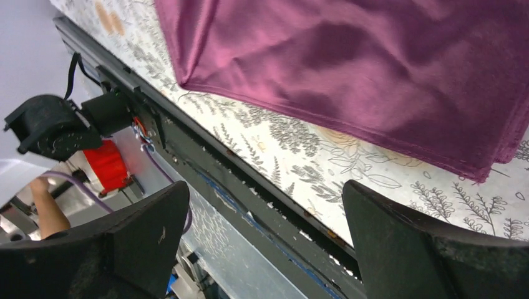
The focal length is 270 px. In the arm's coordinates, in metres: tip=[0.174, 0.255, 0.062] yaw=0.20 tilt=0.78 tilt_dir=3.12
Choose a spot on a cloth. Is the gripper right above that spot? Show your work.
Cloth: at (401, 73)
Going straight down, the gripper lands at: (328, 136)
Offset right in the image ≈ 0.033 m
Offset up in the image ≈ 0.058 m
Image right, in the arm's axes = (cos(yaw), sin(yaw)) = (cos(0.20), sin(0.20)) = (0.980, 0.199)
Image up, in the arm's axes = (-sin(yaw), cos(yaw)) = (-0.199, 0.980)
Move = offset right · image right + offset up · image up = 0.033 · (0.980, 0.199) + 0.058 · (-0.199, 0.980) = (0.021, 0.063) m
Goal = tip + move = (0.174, 0.255) + (0.021, 0.063) = (0.195, 0.318) m
Length of the move = √(0.021² + 0.063²) = 0.066 m
Lined up (within 0.02 m)? 0.066 ≥ 0.02, so no
